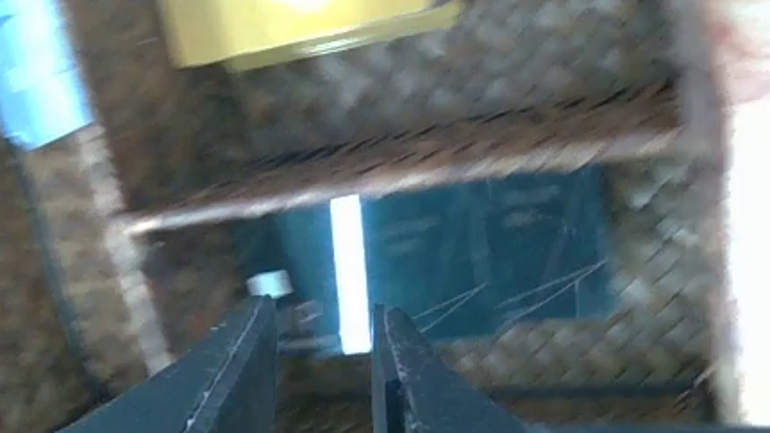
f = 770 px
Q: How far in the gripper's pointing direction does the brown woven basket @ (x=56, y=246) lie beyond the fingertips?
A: About 12.0 cm
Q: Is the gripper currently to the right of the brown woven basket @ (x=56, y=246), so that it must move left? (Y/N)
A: Y
